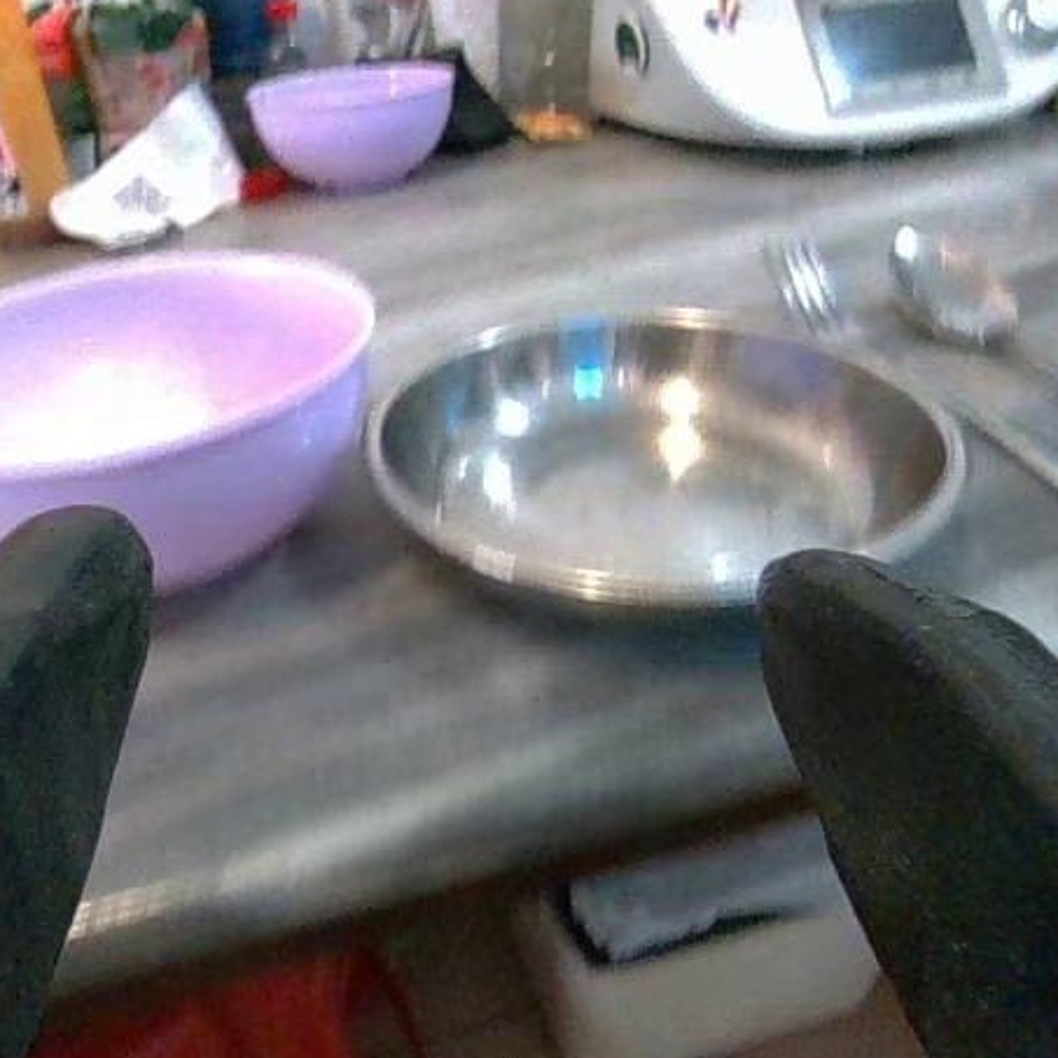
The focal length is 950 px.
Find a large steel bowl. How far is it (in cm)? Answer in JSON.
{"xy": [601, 461], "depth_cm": 29.7}
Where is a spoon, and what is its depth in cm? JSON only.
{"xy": [954, 293], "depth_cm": 36.8}
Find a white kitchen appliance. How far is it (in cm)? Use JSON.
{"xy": [734, 47], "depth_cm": 57.1}
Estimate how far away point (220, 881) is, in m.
0.192
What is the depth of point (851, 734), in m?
0.083
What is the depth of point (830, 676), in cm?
8.7
